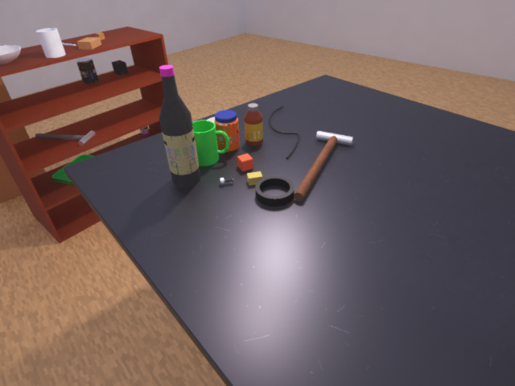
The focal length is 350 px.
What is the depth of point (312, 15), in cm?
435.2
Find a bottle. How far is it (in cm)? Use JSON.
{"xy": [253, 125], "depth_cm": 104.9}
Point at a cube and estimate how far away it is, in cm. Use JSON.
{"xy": [245, 162], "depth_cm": 96.0}
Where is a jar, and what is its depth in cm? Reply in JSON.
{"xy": [229, 128], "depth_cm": 101.2}
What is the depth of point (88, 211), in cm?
188.2
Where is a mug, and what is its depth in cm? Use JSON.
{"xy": [208, 142], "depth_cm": 96.4}
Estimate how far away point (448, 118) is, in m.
1.205
